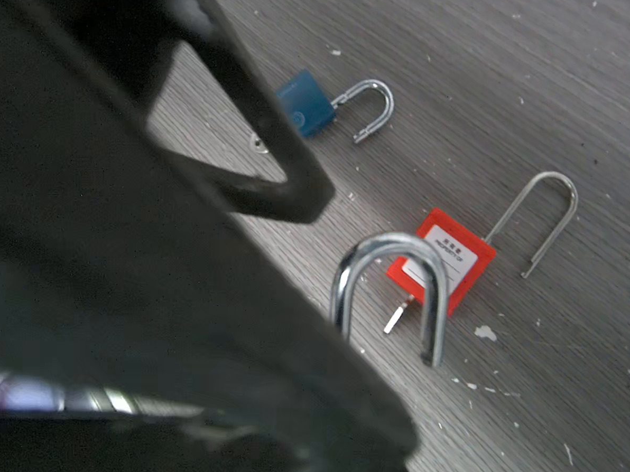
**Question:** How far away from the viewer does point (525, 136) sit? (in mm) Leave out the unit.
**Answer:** 222

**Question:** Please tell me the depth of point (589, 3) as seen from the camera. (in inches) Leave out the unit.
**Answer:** 8.9

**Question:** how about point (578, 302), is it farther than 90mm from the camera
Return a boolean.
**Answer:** True

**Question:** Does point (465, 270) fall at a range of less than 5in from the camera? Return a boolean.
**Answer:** False

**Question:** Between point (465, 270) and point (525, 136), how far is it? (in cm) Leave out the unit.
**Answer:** 9.0

